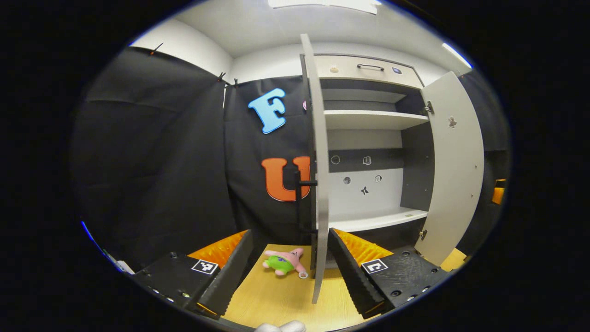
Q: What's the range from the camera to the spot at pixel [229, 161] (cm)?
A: 89.3 cm.
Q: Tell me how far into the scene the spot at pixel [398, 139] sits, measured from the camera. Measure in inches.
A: 23.5 in.
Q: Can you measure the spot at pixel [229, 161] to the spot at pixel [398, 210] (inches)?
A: 40.3 in.
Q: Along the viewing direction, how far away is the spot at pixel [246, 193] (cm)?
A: 90.3 cm.
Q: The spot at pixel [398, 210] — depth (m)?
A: 0.549 m.
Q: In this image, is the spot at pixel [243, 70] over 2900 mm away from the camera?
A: No.
